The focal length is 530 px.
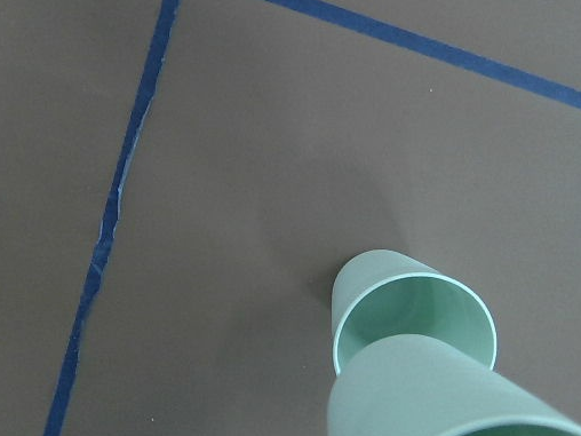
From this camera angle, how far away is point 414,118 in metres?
0.31

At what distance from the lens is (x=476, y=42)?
0.30 metres

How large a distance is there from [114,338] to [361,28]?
0.761ft

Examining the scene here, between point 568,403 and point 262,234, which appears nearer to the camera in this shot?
point 262,234

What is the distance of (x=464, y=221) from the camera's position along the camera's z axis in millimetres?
322

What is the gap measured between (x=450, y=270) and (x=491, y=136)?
85mm

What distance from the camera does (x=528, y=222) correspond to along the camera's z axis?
0.33m

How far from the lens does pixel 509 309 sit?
0.34 metres

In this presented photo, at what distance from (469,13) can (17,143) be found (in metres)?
0.27

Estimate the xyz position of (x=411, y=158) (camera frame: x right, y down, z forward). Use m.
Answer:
(0.071, -0.035, 0.313)

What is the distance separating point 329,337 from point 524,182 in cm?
15.1

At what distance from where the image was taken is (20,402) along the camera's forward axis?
1.068ft

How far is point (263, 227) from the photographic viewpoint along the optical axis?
1.035 feet

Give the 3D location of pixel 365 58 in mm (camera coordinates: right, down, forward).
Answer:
(43, -91, 301)

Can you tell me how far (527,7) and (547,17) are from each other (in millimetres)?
13

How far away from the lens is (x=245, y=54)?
297 mm

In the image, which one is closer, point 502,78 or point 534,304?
point 502,78

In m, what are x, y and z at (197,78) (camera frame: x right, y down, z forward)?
(-0.052, -0.078, 0.298)

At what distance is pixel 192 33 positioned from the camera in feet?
0.96

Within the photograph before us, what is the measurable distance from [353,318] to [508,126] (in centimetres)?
14.8
